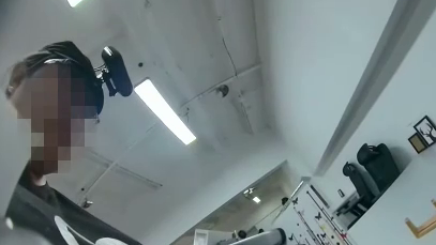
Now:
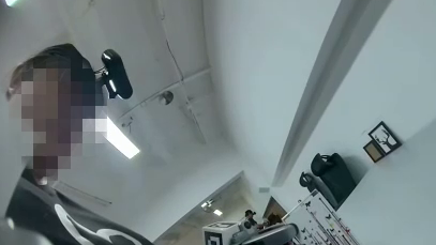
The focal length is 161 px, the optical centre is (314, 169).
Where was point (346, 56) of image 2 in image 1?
[395, 57]
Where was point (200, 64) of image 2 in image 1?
[252, 61]
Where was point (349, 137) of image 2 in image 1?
[395, 129]
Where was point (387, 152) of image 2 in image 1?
[430, 143]
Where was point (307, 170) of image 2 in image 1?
[352, 160]
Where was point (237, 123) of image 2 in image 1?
[285, 115]
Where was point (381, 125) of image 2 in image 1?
[425, 119]
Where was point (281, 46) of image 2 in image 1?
[336, 47]
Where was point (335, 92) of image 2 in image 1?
[384, 88]
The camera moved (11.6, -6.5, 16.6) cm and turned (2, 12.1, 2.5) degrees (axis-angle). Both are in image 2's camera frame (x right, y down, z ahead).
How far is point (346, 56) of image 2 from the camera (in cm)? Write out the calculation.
Match in image 1: (395, 57)
Lens distortion: too large to triangulate
Estimated depth ≈ 81.5 cm
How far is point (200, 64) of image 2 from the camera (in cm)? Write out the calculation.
Match in image 1: (252, 61)
Lens distortion: too large to triangulate
Estimated depth ≈ 159.5 cm
